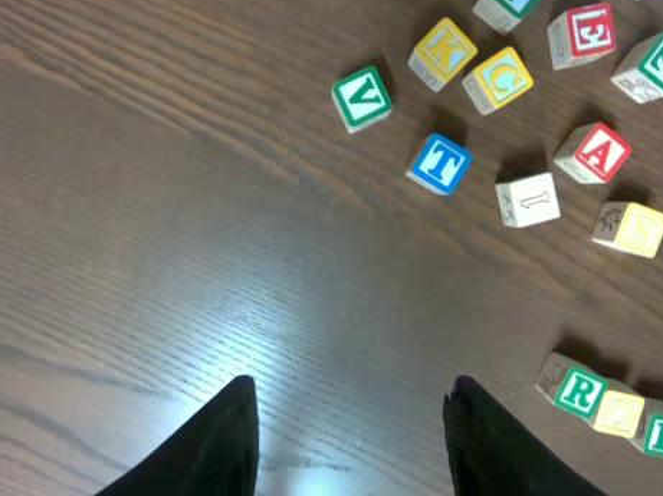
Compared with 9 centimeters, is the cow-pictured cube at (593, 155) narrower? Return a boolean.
true
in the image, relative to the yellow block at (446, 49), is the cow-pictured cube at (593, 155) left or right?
right
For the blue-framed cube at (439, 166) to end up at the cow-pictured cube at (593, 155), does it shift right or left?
right
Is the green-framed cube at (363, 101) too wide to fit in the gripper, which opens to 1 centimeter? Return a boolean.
true
